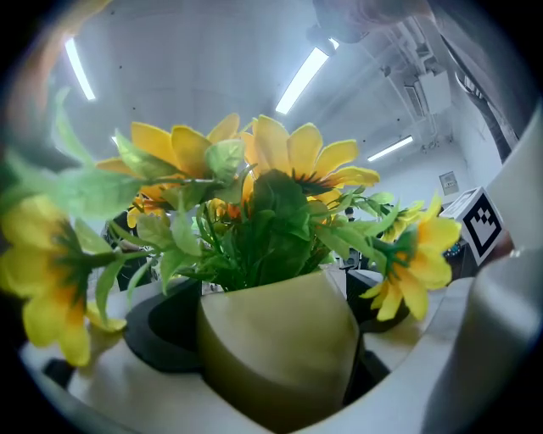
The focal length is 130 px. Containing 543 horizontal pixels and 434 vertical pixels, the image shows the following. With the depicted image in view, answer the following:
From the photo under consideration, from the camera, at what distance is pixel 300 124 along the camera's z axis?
2.557 meters

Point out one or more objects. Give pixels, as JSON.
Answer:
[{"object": "cream pot", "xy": [277, 347]}]
